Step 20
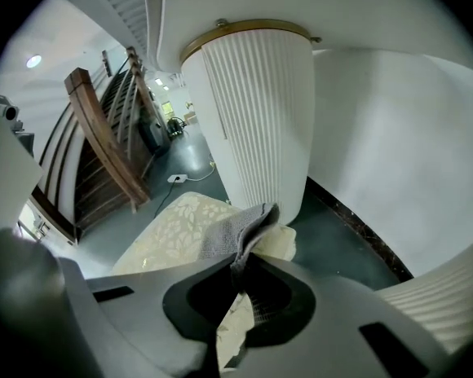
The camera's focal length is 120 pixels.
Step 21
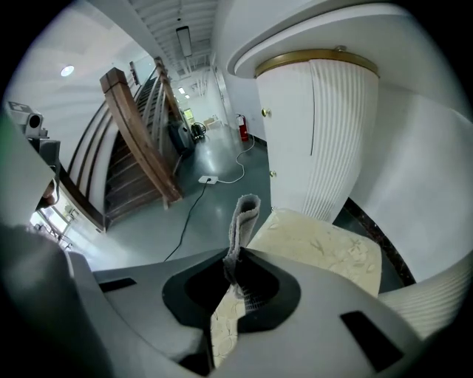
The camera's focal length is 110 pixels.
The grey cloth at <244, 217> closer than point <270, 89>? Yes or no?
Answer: yes
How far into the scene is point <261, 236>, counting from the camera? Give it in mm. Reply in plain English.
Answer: Maybe 188 millimeters.
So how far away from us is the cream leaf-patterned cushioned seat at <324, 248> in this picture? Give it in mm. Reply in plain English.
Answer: Close to 138 millimeters.
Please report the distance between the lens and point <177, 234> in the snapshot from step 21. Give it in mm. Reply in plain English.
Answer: 746 millimeters or so.
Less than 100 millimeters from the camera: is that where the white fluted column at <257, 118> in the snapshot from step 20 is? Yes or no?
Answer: no
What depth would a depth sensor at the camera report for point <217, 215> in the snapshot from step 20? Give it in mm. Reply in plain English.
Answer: Its depth is about 193 millimeters.
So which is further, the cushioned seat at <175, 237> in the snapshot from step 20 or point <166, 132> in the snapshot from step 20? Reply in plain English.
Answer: Point <166, 132> in the snapshot from step 20, by depth.
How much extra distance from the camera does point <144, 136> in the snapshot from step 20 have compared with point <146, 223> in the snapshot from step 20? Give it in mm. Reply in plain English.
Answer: Point <144, 136> in the snapshot from step 20 is farther by 886 millimeters.
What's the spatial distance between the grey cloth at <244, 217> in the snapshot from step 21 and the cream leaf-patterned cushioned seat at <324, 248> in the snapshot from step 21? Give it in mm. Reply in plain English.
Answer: About 150 millimeters apart.
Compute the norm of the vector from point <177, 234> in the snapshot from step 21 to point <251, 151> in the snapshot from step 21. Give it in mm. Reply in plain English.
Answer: Close to 1371 millimeters.
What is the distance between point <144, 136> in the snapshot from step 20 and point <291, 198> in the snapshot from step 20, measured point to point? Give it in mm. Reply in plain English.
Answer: The distance is about 2343 millimeters.
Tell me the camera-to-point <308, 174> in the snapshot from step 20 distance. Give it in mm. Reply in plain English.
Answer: About 657 millimeters from the camera.
